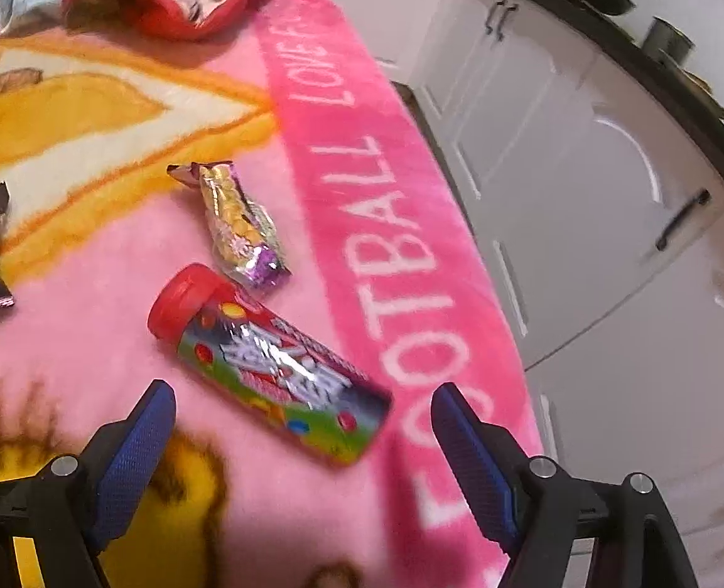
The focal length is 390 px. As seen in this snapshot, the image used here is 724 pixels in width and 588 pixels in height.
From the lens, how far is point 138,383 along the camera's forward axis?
0.414ft

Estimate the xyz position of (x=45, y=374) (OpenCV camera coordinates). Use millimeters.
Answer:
(-122, 33, 111)

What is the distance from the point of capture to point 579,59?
0.592 meters

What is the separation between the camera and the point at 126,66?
0.231 meters

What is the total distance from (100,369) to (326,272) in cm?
11.1

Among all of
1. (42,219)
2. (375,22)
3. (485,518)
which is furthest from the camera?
(375,22)

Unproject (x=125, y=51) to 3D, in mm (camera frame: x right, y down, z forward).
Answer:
(-202, -220, 244)

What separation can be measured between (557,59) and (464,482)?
0.895 meters

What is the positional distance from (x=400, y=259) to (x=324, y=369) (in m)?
0.095

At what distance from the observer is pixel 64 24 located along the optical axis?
0.253m

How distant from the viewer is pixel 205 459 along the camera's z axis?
12.1 centimetres

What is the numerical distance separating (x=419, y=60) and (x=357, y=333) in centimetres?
150.5

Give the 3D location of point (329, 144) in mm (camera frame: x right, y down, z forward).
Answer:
(-20, -99, 242)

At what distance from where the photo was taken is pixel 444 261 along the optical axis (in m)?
0.216

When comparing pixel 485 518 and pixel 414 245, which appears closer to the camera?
pixel 485 518

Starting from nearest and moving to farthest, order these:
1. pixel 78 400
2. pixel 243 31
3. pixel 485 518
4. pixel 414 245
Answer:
1. pixel 485 518
2. pixel 78 400
3. pixel 414 245
4. pixel 243 31

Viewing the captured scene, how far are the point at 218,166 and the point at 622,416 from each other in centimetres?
65.3

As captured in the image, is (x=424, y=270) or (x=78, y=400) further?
(x=424, y=270)

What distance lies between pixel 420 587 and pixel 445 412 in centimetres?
8.0

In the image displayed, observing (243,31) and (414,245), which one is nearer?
(414,245)

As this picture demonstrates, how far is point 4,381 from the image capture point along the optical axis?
0.101 meters

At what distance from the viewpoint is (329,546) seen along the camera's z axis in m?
0.119

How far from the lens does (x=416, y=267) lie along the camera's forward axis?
206 millimetres
